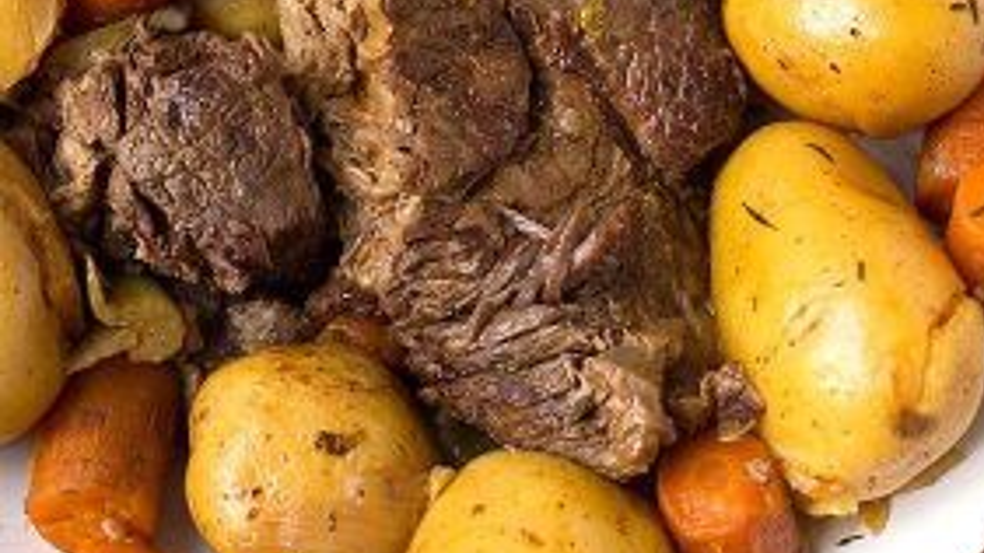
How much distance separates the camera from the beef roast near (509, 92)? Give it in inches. Maybe 31.0 inches.
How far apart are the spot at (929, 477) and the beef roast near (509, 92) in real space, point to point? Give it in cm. Approximately 13.0 centimetres.
